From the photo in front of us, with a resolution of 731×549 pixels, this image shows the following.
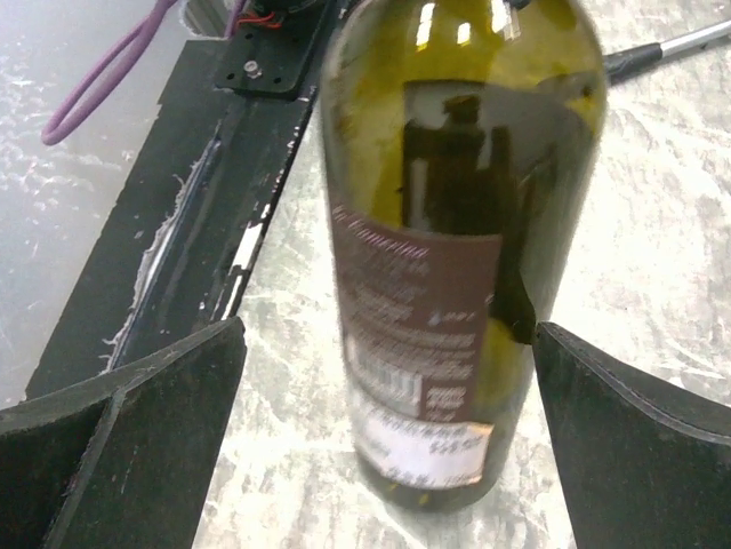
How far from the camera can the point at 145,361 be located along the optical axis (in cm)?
11.3

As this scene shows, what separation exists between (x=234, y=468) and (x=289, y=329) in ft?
0.272

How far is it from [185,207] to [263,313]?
103mm

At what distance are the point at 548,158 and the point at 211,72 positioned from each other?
36.2cm

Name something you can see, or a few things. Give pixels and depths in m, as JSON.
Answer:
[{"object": "black rail", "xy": [197, 206], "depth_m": 0.356}, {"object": "bottle", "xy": [449, 252], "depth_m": 0.116}]

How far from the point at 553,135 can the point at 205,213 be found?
293mm

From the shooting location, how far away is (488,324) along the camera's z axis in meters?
0.133

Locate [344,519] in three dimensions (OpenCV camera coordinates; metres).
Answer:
(-0.011, 0.128, 0.260)

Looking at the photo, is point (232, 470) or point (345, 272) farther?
point (232, 470)

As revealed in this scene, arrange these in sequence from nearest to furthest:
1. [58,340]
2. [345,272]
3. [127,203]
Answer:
1. [345,272]
2. [58,340]
3. [127,203]

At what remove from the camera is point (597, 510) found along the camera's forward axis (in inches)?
3.74

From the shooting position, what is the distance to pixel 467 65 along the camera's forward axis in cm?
9.7

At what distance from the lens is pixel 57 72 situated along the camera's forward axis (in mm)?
443

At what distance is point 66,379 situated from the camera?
1.071 feet

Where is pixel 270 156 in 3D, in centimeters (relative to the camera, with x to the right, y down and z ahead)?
(-6.7, -8.4, 35.8)

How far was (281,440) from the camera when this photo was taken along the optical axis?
283mm

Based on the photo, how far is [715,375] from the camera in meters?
0.239

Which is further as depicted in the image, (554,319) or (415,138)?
(554,319)
